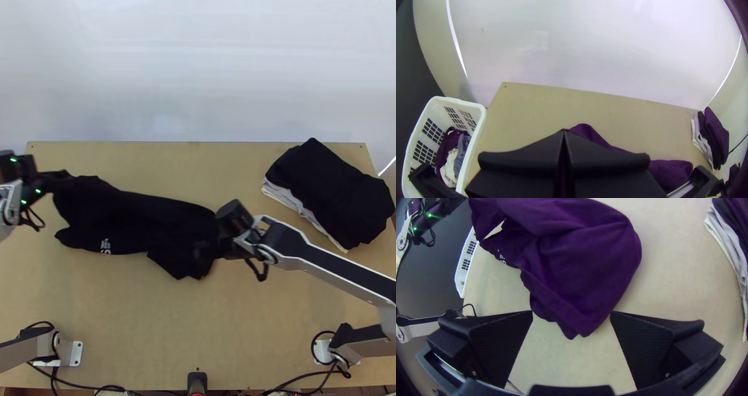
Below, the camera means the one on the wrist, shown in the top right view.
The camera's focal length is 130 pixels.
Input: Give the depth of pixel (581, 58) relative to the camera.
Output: 48.4cm
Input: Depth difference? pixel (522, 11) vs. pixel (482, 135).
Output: 5.7cm
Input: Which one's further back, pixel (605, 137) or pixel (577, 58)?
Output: pixel (577, 58)
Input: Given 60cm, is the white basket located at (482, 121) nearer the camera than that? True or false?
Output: true
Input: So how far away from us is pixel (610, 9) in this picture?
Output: 32.1cm
